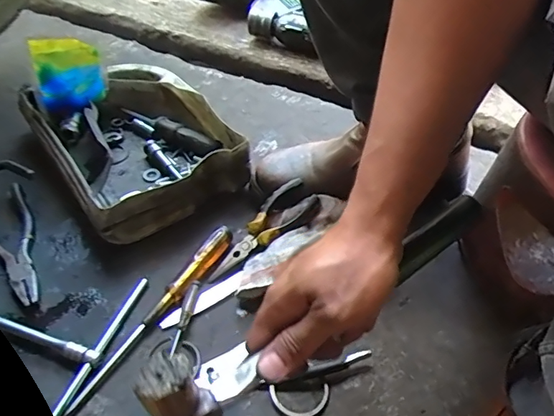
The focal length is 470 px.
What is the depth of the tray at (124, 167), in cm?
63.5
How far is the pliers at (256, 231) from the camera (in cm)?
55.0
